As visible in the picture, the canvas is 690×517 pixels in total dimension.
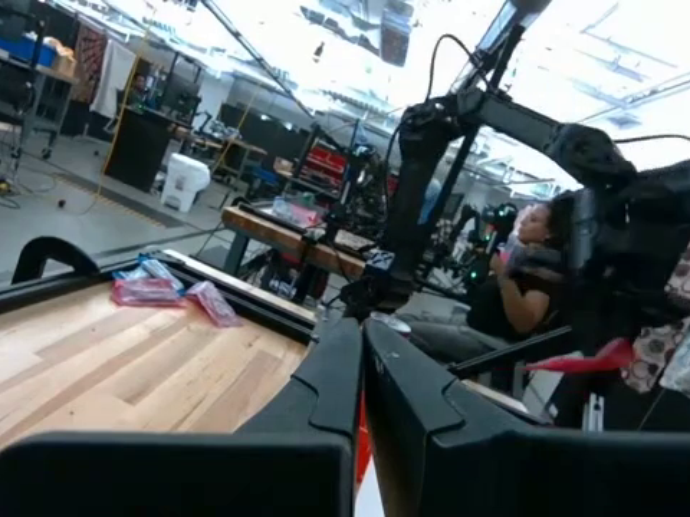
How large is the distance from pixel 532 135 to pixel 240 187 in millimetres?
5085

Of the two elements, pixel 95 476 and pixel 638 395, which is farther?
pixel 638 395

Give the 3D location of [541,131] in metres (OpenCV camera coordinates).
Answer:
(0.249, -0.162, 0.606)

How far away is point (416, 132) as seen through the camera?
0.721m

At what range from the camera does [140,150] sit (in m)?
5.351

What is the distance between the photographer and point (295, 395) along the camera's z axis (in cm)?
6.8

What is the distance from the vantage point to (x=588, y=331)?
0.485 metres

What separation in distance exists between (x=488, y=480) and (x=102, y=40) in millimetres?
5936

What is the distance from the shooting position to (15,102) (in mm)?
4260

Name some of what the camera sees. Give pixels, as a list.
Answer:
- seated person [523,273]

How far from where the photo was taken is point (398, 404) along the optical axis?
0.244 feet

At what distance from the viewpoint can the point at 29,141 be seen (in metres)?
5.477

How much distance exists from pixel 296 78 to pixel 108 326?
4896 mm

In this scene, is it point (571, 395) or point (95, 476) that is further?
point (571, 395)

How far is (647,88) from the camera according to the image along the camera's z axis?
4228 mm

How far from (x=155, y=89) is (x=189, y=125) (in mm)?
524

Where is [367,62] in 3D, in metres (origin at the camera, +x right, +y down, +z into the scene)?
(0.223, -2.034, 4.851)

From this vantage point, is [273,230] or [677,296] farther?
[273,230]
